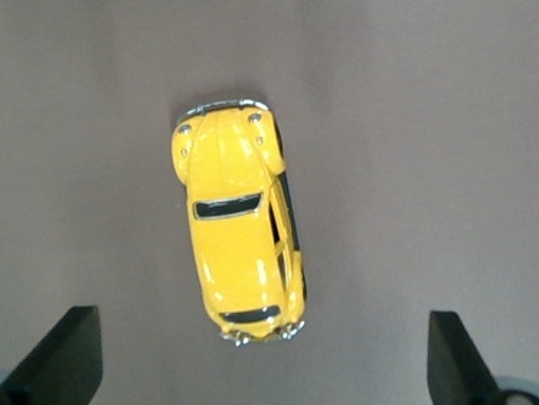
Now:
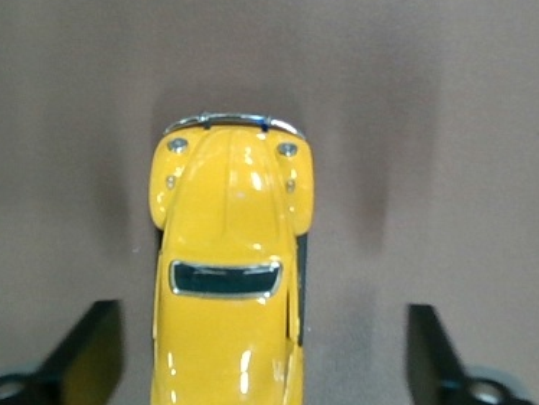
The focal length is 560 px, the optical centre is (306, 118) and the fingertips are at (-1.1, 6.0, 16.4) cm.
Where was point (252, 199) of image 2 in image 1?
[237, 155]
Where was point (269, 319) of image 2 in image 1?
[260, 225]
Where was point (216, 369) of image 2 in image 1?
[234, 262]
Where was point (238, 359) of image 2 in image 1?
[246, 254]
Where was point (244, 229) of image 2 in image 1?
[235, 175]
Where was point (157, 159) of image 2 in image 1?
[174, 140]
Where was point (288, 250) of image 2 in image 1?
[266, 182]
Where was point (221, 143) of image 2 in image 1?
[211, 123]
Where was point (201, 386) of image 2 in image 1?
[227, 275]
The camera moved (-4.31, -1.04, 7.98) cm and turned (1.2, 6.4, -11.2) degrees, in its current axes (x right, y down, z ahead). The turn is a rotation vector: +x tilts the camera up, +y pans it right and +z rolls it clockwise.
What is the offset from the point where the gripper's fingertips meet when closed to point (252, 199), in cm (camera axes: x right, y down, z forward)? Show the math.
In image 1: (237, 155)
Lens distortion: small
With the camera's turn undone = (237, 155) rotated by (-1.2, -6.4, 11.2) degrees = (165, 147)
Shift in x = 165 - 252 = -87 px
Pixels from centre = 165 - 306 = -141 px
Depth = (focal length * move right - pixels from centre * move ahead) / shift = (560 * (-4.31) - (-141) * 7.98) / (-87) = (-2413.6 - (-1125.18)) / (-87) = -1288.42 / (-87) = 14.8 cm
Right of the camera = (x - centre x) * depth / focal length = (252 - 306) * 14.8 / 560 = -1.4 cm
Down from the camera = (y - centre y) * depth / focal length = (199 - 118) * 14.8 / 560 = 2.1 cm
From the fingertips = (right, down, depth) - fingertips = (-1.4, 2.1, 14.8) - (-1.1, 6.0, 16.4) = (-0.3, -3.9, -1.6) cm
Is that point where the fingertips would close? no
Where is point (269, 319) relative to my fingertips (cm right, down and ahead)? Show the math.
In image 1: (260, 225)
Lens distortion: small
With the camera's turn undone = (260, 225) rotated by (-1.2, -6.4, 11.2) degrees = (175, 222)
Shift in y = 222 - 319 = -97 px
Pixels from centre = 222 - 118 = 104 px
Depth = (focal length * move down - pixels from centre * move ahead) / shift = (560 * (-1.04) - 104 * 7.98) / (-97) = (-582.4 - 829.92) / (-97) = -1412.32 / (-97) = 14.6 cm
Right of the camera = (x - centre x) * depth / focal length = (269 - 306) * 14.6 / 560 = -1.0 cm
Down from the camera = (y - centre y) * depth / focal length = (319 - 118) * 14.6 / 560 = 5.2 cm
From the fingertips = (right, down, depth) - fingertips = (-1.0, 5.2, 14.6) - (-1.1, 6.0, 16.4) = (0.1, -0.8, -1.8) cm
Is that point where the fingertips would close? yes
